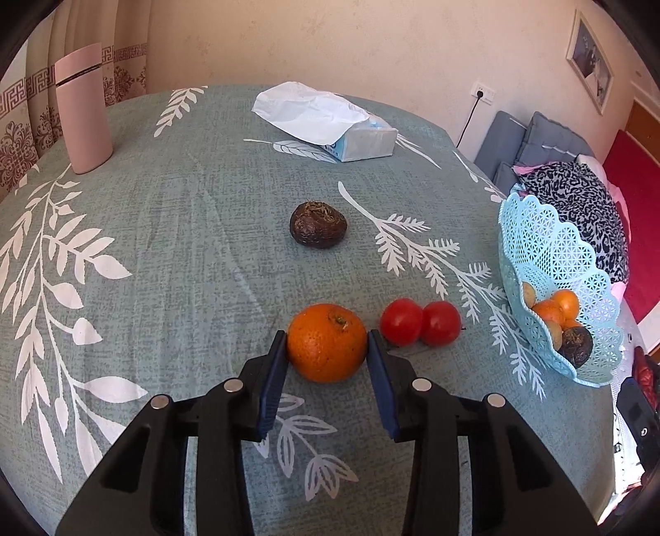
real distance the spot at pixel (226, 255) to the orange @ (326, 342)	10cm
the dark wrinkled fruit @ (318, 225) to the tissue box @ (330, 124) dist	14cm
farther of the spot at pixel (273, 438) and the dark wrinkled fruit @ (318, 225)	the dark wrinkled fruit @ (318, 225)
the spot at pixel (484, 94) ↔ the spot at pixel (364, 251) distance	143cm
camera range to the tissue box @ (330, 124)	23cm
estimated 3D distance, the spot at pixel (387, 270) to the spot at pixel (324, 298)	5cm
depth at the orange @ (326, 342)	10cm
